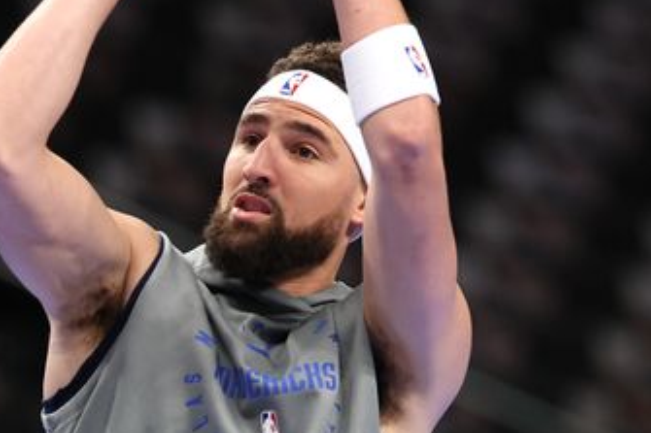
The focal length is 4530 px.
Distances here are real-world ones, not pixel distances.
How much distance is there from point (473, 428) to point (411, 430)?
16271 millimetres

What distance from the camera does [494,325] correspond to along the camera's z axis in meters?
23.9

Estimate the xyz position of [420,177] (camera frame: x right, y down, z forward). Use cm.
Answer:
(12, -5, 589)

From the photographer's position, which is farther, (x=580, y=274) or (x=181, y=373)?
(x=580, y=274)

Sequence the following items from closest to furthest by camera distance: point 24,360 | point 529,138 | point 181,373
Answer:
point 181,373, point 24,360, point 529,138

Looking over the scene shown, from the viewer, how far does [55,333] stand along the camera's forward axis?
5954 mm

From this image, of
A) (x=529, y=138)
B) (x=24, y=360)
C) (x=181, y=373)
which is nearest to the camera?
(x=181, y=373)

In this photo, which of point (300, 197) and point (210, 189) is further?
point (210, 189)

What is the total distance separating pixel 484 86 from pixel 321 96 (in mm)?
21270

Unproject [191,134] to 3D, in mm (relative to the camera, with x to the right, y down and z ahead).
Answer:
(-713, -434, 24081)

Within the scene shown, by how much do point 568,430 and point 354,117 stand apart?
16.4m

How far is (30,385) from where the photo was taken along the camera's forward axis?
21.8 metres

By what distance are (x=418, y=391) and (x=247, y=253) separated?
1.09 feet

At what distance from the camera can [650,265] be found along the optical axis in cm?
2594

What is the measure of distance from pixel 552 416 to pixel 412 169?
1656 centimetres

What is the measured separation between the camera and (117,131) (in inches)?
944

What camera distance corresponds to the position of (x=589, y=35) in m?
29.3

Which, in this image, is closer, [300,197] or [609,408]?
[300,197]

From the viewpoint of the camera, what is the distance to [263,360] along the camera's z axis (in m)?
5.96

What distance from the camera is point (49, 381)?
5.95m

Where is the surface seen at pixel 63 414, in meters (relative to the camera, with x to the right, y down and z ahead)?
(-0.34, 0.26, 5.88)

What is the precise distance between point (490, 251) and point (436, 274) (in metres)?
18.8

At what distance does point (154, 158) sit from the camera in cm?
2353
